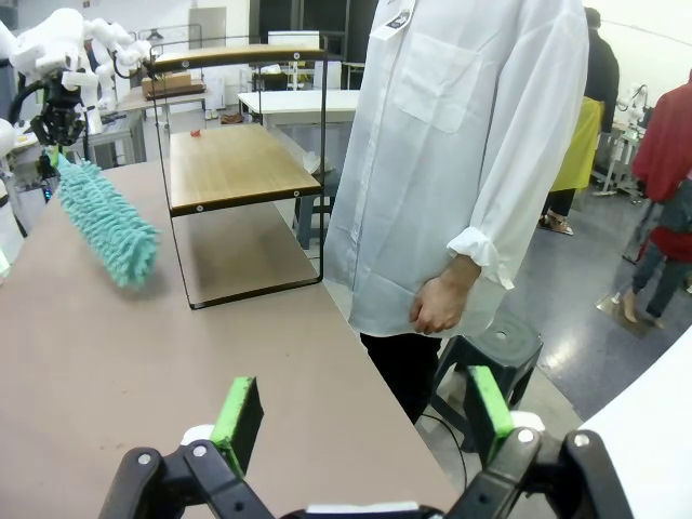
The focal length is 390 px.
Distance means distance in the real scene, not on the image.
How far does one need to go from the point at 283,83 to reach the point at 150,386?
19.568ft

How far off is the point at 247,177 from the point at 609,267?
2.651m

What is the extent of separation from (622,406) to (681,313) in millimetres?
2364

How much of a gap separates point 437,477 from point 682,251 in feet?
6.575

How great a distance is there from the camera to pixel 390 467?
358 millimetres

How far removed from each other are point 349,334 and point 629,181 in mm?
4496

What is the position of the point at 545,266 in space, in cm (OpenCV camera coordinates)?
(127.0, -2.3, 226.8)

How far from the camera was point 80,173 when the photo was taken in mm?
549

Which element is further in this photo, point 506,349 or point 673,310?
point 673,310

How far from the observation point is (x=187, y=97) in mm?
2096

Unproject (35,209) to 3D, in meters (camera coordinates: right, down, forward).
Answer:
(-2.079, -0.407, 1.992)

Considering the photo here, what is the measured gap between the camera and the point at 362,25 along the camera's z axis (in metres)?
6.508

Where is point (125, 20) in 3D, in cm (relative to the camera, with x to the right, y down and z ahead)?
(-333.9, -379.1, 435.5)

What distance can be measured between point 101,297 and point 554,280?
230.8 cm

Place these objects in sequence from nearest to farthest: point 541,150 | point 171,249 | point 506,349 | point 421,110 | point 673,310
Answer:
point 541,150 → point 421,110 → point 171,249 → point 506,349 → point 673,310

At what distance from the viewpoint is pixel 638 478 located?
323 millimetres

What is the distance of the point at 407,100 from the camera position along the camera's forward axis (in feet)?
1.789

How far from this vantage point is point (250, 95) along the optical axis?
6.941 feet

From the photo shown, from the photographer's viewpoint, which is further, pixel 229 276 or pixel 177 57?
pixel 229 276

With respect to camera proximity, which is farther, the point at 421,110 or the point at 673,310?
the point at 673,310

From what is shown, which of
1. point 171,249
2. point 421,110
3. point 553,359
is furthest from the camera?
point 553,359

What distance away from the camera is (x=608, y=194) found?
3.538m

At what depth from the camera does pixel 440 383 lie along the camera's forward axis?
4.528ft
